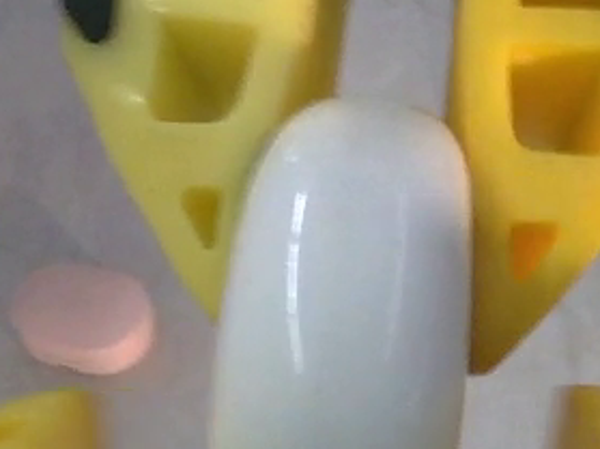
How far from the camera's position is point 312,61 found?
0.287 ft

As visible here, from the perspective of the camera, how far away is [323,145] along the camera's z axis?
0.07 metres

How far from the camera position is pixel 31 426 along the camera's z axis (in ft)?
0.27

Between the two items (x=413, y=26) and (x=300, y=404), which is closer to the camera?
(x=300, y=404)

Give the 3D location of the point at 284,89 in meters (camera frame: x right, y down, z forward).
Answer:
(-0.001, -0.013, 0.083)

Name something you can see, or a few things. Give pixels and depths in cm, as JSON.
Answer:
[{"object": "case", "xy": [338, 331], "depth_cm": 6.3}]

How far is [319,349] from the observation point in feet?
0.21

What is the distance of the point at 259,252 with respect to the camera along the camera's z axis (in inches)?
2.68

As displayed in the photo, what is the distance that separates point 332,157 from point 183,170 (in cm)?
2.1

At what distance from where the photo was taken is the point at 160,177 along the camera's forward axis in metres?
0.09

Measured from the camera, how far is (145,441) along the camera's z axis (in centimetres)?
34.3

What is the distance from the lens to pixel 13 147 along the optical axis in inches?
18.01

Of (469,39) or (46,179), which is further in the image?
(46,179)

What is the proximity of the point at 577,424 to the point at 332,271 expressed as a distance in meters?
0.04

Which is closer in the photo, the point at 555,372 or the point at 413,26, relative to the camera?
the point at 555,372

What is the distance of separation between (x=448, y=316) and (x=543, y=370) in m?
0.31

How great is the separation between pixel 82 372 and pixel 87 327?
0.075 ft

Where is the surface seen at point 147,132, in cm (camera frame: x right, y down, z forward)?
(-1.5, -0.9, 8.5)
